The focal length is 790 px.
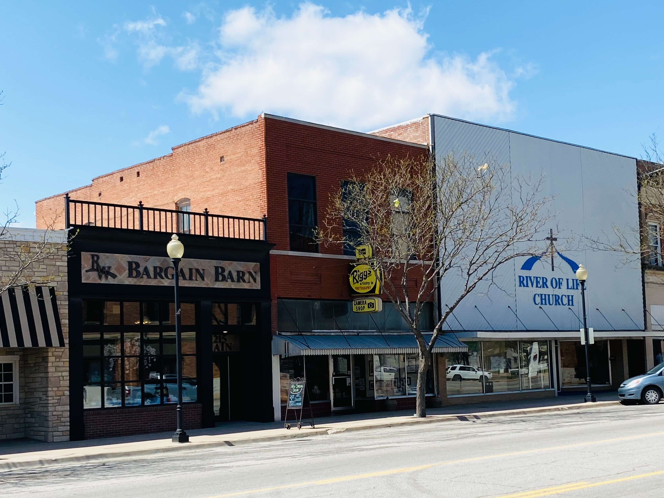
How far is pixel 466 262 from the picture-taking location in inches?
1188

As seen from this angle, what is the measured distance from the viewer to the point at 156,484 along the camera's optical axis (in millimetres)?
12135

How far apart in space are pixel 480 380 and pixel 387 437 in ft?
41.0

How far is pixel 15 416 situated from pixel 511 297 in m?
19.3

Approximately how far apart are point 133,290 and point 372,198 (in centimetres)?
800

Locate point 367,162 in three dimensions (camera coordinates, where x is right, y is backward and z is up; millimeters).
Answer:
(1241, -27953, 3063)

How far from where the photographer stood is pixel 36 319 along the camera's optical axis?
19796 mm

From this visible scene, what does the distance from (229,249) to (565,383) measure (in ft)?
60.3

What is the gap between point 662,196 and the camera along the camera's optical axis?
35041 millimetres

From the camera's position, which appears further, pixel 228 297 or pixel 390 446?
pixel 228 297

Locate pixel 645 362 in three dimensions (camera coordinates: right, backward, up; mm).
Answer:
(14814, -37262, -5377)

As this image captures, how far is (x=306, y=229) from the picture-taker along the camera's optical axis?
26.2 meters

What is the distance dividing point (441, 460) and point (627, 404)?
17307mm

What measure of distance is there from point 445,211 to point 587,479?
609 inches

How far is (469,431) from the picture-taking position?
19845 mm

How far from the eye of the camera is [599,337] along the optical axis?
33.4 meters

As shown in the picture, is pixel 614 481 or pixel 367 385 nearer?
pixel 614 481

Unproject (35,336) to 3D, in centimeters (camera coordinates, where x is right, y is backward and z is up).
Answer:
(-730, -1961, -215)

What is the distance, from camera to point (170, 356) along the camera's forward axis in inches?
895

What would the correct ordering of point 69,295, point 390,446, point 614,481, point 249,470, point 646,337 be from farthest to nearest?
point 646,337 → point 69,295 → point 390,446 → point 249,470 → point 614,481

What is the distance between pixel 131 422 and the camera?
70.1 feet

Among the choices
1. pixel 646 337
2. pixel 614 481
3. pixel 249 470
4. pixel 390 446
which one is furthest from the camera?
pixel 646 337

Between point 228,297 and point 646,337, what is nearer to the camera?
point 228,297
